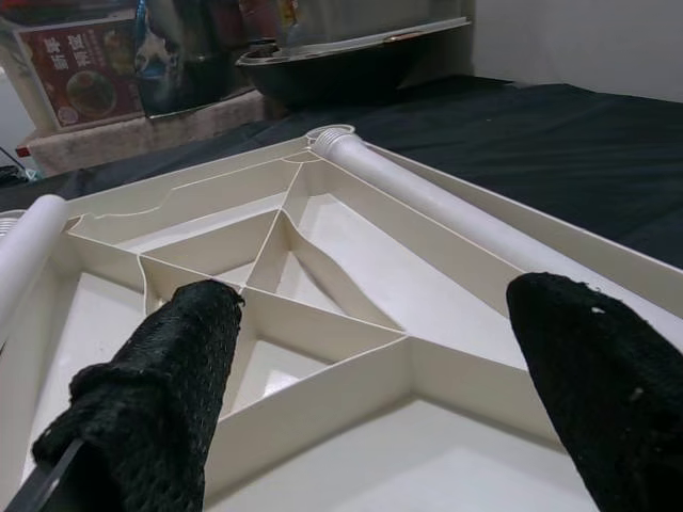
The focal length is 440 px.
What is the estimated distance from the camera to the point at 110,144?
928 millimetres

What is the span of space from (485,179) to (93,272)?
0.32 m

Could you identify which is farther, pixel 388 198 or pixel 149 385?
pixel 388 198

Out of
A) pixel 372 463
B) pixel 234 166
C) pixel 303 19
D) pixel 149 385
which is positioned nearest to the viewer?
pixel 149 385

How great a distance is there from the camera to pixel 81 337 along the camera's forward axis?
25.1 cm

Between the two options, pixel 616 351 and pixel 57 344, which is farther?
pixel 57 344

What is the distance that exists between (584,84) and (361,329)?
59.7 centimetres

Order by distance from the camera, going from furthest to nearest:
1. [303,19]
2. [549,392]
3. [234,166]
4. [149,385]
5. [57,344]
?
1. [303,19]
2. [234,166]
3. [57,344]
4. [549,392]
5. [149,385]

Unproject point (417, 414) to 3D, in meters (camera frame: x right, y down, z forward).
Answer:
(0.028, 0.063, 0.176)

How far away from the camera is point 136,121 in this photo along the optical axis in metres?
0.93

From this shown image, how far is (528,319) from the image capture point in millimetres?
92

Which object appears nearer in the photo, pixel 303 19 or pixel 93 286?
pixel 93 286

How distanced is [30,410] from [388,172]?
0.849 ft

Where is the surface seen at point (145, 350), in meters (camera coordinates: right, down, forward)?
(-0.031, 0.014, 0.067)

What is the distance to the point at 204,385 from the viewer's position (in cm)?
7.5

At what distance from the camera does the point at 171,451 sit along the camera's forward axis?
0.06 metres

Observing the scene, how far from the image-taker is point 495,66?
739mm

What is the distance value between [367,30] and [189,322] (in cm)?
71.5

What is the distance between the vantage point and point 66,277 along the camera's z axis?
306mm

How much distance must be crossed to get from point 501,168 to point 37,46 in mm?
928

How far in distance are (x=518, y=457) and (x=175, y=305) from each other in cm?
13.5

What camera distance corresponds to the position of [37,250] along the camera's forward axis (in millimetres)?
271

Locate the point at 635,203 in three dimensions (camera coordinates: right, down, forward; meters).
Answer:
(0.199, -0.038, 0.305)
